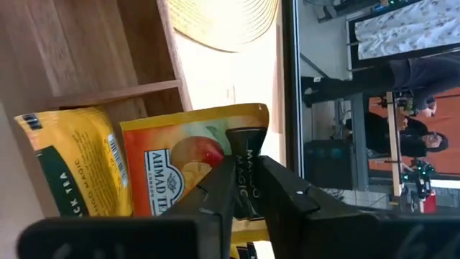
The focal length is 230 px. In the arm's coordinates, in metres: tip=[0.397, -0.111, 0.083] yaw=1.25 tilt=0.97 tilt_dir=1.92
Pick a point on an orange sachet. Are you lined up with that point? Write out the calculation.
Orange sachet: at (188, 167)
Spot straight below the gripper: (147, 169)
Error right in the image ≈ -0.022 m (measured in the arm's xy plane; from this camera angle, the point appears right of the landing spot)
Error up in the image ≈ 0.000 m
Image right, in the arm's axes = (cos(yaw), sin(yaw)) = (cos(1.25), sin(1.25)) = (0.315, 0.949)
Image up, in the arm's axes = (-sin(yaw), cos(yaw)) = (-0.949, 0.315)
Move = error right × image right + error up × image up = -0.022 × (0.315, 0.949) + 0.000 × (-0.949, 0.315) = (-0.007, -0.021) m
Target = tip + move = (0.397, -0.111) + (-0.007, -0.021) = (0.390, -0.132) m
Length of the move = √((-0.007)² + (-0.021)²) = 0.022 m
Lined up (within 0.02 m)? 0.022 ≥ 0.02, so no
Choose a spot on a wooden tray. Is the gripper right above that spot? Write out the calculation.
Wooden tray: at (108, 50)
Spot straight below the gripper: (147, 169)
Error right in the image ≈ -0.038 m
Error up in the image ≈ 0.075 m
Image right, in the arm's axes = (cos(yaw), sin(yaw)) = (cos(1.25), sin(1.25)) = (0.315, 0.949)
Image up, in the arm's axes = (-sin(yaw), cos(yaw)) = (-0.949, 0.315)
Move = error right × image right + error up × image up = -0.038 × (0.315, 0.949) + 0.075 × (-0.949, 0.315) = (-0.083, -0.012) m
Target = tip + move = (0.397, -0.111) + (-0.083, -0.012) = (0.314, -0.123) m
Length of the move = √((-0.083)² + (-0.012)²) = 0.084 m
Lined up (within 0.02 m)? 0.084 ≥ 0.02, so no
